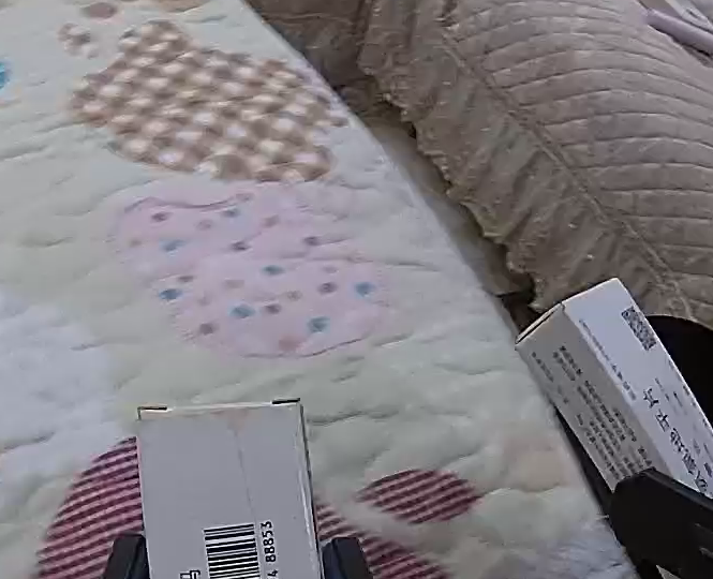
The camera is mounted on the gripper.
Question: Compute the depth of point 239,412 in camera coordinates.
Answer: 10.3 cm

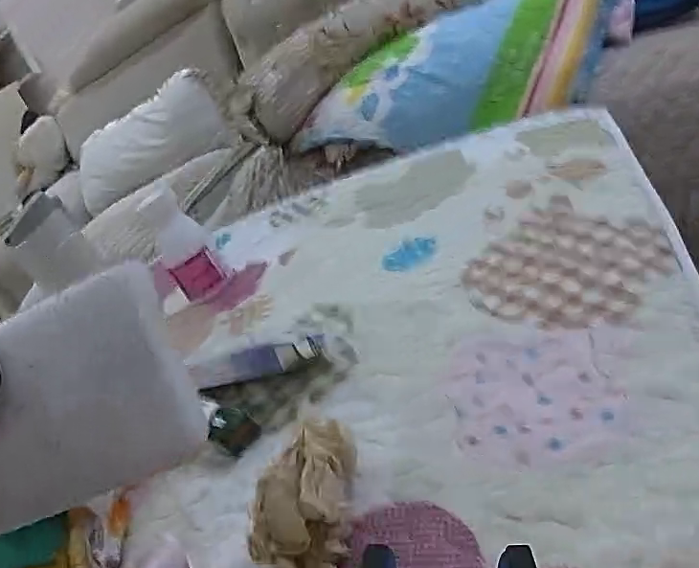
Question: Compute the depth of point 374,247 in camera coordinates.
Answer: 45.6 cm

